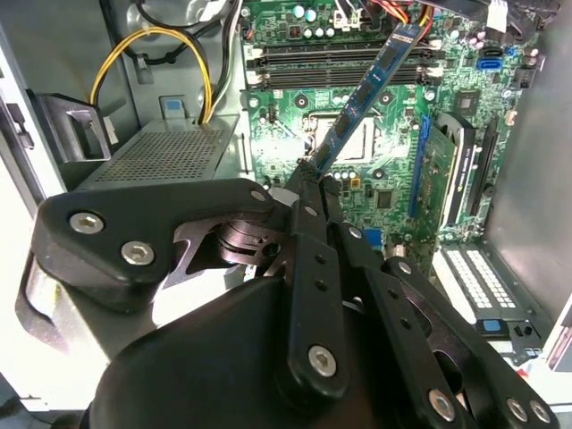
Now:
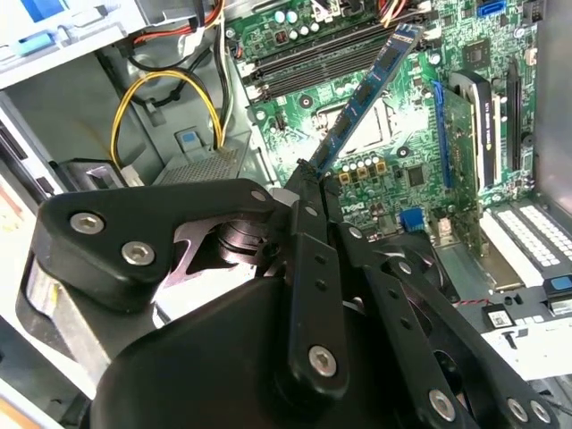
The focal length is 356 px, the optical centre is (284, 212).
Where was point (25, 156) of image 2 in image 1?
[2, 76]
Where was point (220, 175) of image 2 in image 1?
[201, 153]
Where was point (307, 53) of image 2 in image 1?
[317, 55]
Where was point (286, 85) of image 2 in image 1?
[287, 80]
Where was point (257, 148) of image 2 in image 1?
[241, 134]
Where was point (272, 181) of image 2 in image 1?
[246, 171]
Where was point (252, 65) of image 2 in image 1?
[259, 51]
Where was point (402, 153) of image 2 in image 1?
[378, 175]
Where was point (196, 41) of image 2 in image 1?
[215, 9]
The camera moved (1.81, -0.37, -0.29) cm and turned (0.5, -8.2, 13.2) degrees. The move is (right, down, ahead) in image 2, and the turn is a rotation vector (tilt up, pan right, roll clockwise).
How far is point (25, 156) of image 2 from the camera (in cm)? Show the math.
Same point in image 1: (2, 76)
Lens distortion: small
Without the rotation = (2, 76) rotated by (-0.5, 8.2, -13.2) degrees = (57, 148)
Parallax in x = 57 - 25 = 32 px
Pixels from centre = 57 - 284 = -227 px
Depth = (focal length * move right - pixels from centre * move ahead) / parallax = (356 * 1.81 - (-227) * (-0.29)) / 32 = (644.36 - 65.83) / 32 = 578.53 / 32 = 18.1 cm
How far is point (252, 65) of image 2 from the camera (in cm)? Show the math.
Same point in image 1: (259, 51)
Lens distortion: small
Without the rotation = (259, 51) rotated by (-0.5, 8.2, -13.2) degrees = (274, 60)
Parallax in x = 274 - 252 = 22 px
Pixels from centre = 274 - 284 = -10 px
Depth = (focal length * move right - pixels from centre * move ahead) / parallax = (356 * 1.81 - (-10) * (-0.29)) / 22 = (644.36 - 2.9) / 22 = 641.46 / 22 = 29.2 cm
